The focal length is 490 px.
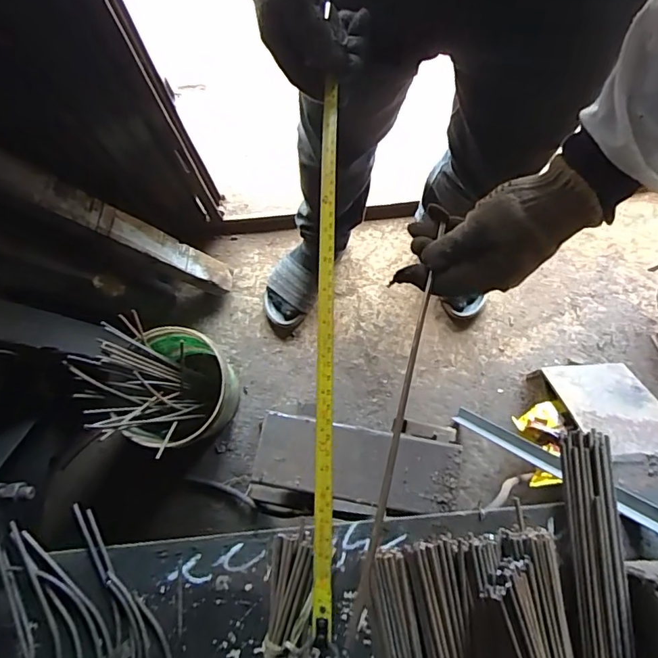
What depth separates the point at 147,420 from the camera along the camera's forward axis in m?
0.807

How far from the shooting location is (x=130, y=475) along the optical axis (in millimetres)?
930

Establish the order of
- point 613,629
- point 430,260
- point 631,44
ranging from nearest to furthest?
point 631,44
point 430,260
point 613,629

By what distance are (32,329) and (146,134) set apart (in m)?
0.338

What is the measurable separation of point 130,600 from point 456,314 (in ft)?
2.400

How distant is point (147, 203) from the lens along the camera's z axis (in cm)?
91.6

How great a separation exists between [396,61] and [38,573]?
0.706m

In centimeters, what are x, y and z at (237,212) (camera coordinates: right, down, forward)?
(-20.8, -26.7, 107.4)

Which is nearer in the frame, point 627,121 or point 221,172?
point 627,121

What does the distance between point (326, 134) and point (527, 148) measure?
0.304 metres

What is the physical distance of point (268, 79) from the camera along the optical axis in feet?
4.295

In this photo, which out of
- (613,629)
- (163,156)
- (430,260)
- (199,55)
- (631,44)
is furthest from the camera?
(199,55)

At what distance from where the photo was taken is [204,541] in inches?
22.49

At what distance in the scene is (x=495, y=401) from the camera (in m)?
0.972

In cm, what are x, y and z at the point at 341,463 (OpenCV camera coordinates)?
(1.7, 18.1, 68.7)

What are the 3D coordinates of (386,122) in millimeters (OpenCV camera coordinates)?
(77, -282, 633)

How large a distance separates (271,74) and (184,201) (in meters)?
0.581

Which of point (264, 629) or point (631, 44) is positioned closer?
point (631, 44)

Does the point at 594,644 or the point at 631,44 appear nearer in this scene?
the point at 631,44

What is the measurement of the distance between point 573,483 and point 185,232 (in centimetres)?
81.2

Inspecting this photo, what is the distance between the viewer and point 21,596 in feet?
1.834

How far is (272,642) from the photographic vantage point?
1.699 ft

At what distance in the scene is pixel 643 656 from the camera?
1.694ft
